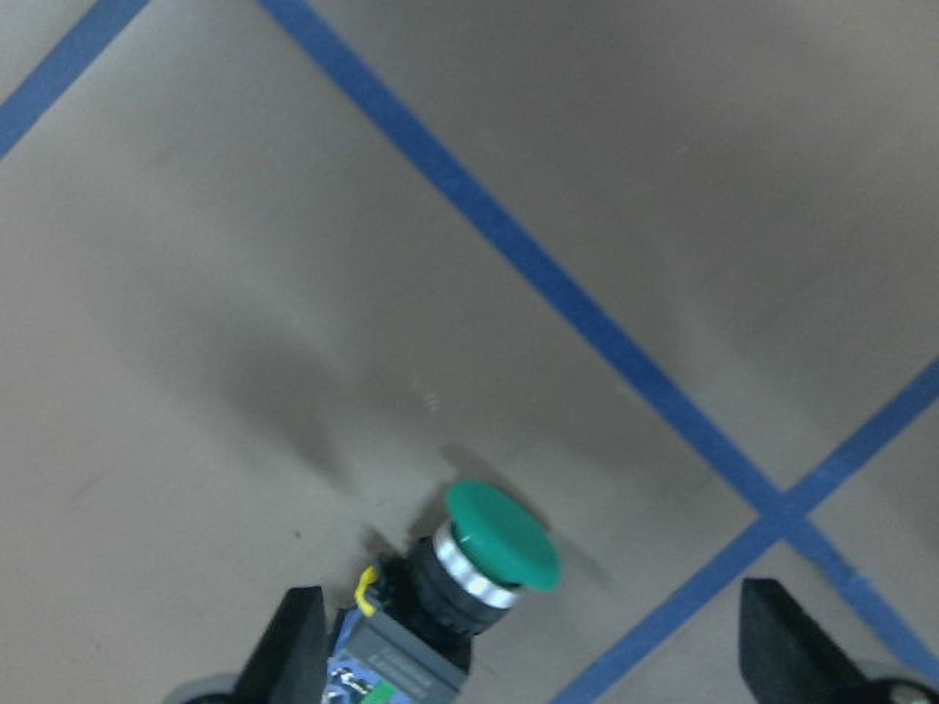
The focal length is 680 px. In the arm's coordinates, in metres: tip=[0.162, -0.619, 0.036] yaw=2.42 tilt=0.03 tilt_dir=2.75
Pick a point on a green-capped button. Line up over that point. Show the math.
Green-capped button: pixel (496, 534)
Where the gripper would land: (518, 560)
Error right in the image ≈ -0.006 m
Error up in the image ≈ 0.005 m
Image right, in the arm's axes = (cos(yaw), sin(yaw)) = (cos(2.42), sin(2.42)) = (-0.751, 0.661)
Image up, in the arm's axes = (-sin(yaw), cos(yaw)) = (-0.661, -0.751)
Move = error right × image right + error up × image up = -0.006 × (-0.751, 0.661) + 0.005 × (-0.661, -0.751) = (0.001, -0.008) m
Goal = tip + move = (0.162, -0.619) + (0.001, -0.008) = (0.163, -0.627) m
Distance to move = √(0.001² + (-0.008)²) = 0.008 m
Lined up before the move (within 0.02 m)? 0.008 < 0.02, so yes
